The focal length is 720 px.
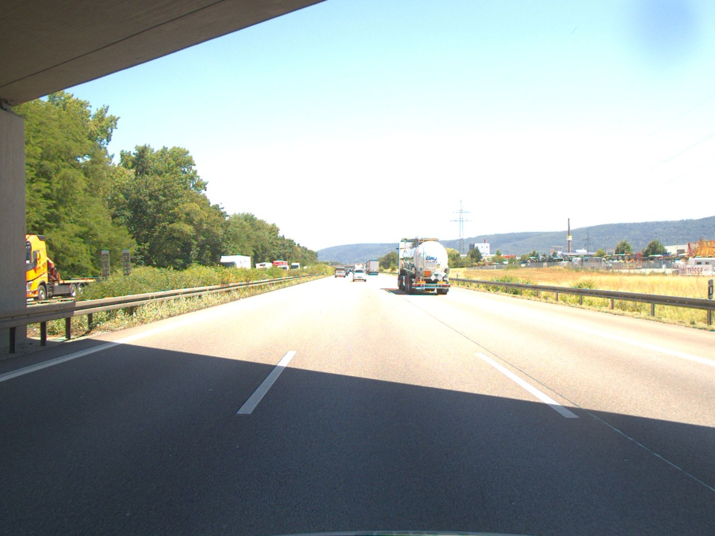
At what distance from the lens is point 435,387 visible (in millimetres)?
9288

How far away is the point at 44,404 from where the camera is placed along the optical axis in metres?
8.02

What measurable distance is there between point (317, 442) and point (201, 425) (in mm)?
1334

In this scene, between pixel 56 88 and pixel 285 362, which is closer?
pixel 285 362

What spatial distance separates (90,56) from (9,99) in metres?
4.06

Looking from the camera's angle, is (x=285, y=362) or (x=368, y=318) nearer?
(x=285, y=362)

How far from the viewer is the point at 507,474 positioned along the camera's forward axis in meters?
5.43

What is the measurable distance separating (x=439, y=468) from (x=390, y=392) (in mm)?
3267

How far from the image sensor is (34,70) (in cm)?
1290

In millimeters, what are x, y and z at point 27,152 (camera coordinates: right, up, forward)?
(-7117, 2372, 15722)

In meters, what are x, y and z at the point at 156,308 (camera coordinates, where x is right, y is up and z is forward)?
(-5.88, -1.14, 21.27)

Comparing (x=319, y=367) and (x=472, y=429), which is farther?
(x=319, y=367)

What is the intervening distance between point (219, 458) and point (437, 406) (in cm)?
297

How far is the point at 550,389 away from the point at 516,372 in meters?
1.50

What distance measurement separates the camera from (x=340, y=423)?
283 inches

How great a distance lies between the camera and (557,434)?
6.71 m

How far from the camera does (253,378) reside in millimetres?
9873

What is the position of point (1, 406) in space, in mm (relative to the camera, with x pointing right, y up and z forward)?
(-3851, -1428, 7906)

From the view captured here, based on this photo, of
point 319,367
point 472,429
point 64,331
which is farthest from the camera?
point 64,331

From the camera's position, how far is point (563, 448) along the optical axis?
625 cm

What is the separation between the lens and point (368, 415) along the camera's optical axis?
24.8 ft

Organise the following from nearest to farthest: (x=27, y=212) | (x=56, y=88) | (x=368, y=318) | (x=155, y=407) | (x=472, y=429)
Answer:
1. (x=472, y=429)
2. (x=155, y=407)
3. (x=56, y=88)
4. (x=27, y=212)
5. (x=368, y=318)

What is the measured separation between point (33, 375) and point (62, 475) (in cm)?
548
